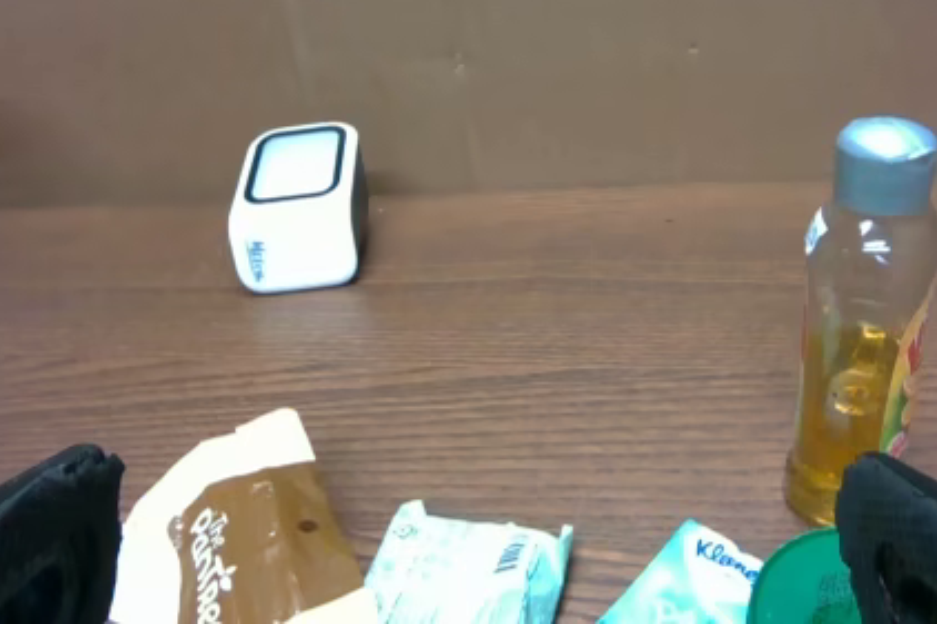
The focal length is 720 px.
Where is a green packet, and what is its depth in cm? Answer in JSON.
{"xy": [465, 571], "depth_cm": 27.1}
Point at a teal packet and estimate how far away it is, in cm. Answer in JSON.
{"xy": [691, 589], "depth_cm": 24.6}
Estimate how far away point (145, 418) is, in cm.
41.5
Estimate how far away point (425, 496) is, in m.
0.337
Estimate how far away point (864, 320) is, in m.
0.249
